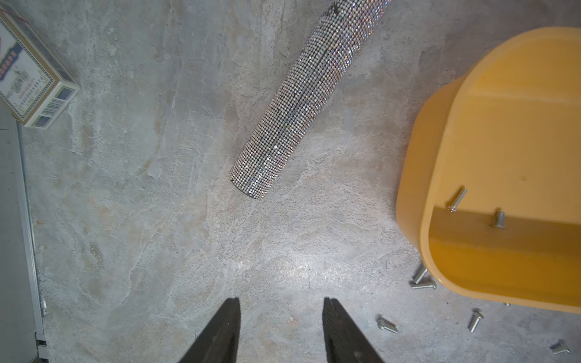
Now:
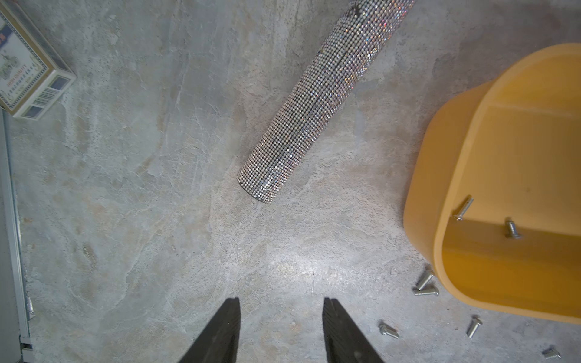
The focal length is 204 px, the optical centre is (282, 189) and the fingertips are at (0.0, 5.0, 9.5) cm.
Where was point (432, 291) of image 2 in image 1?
[429, 284]
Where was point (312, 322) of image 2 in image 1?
[309, 317]
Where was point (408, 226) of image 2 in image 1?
[400, 219]
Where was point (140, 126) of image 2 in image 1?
[139, 130]
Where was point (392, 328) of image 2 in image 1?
[390, 323]
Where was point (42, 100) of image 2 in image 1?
[50, 110]
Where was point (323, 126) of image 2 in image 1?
[310, 122]
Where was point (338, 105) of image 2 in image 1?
[323, 101]
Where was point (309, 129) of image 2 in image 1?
[295, 125]
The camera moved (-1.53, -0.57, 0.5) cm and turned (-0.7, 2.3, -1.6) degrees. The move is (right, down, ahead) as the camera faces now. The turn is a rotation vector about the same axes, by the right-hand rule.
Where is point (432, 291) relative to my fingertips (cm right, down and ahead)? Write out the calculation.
In image 1: (429, 284)
Lens distortion: small
Corrected for the turn = (429, 284) rotated by (0.7, -2.3, 1.6) degrees = (414, 282)
Parallax in x = 414 - 432 = -18 px
Pixels from centre = 414 - 282 = 132 px
Depth = (focal length × move right - pixels from centre × move ahead) / parallax = (204 × (-1.53) - 132 × 0.5) / (-18) = (-312.12 - 66) / (-18) = -378.12 / (-18) = 21.0 cm
Right of the camera ≈ 15.5 cm
Down from the camera ≈ 9.9 cm
Offset = (right, down, depth) - fingertips = (15.5, 9.9, 21.0) - (0.0, 5.0, 9.5) = (15.5, 4.9, 11.5) cm
Would the fingertips close on that exact spot? no
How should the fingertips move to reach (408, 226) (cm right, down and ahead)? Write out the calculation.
In image 1: (400, 219)
Lens distortion: small
Corrected for the turn = (400, 219) rotated by (0.7, -2.3, 1.6) degrees = (388, 219)
Parallax in x = 388 - 408 = -20 px
Pixels from centre = 388 - 282 = 106 px
Depth = (focal length × move right - pixels from centre × move ahead) / parallax = (204 × (-1.53) - 106 × 0.5) / (-20) = (-312.12 - 53) / (-20) = -365.12 / (-20) = 18.3 cm
Right of the camera ≈ 11.3 cm
Down from the camera ≈ 3.1 cm
Offset = (right, down, depth) - fingertips = (11.3, 3.1, 18.3) - (0.0, 5.0, 9.5) = (11.3, -1.9, 8.8) cm
Would the fingertips close on that exact spot? no
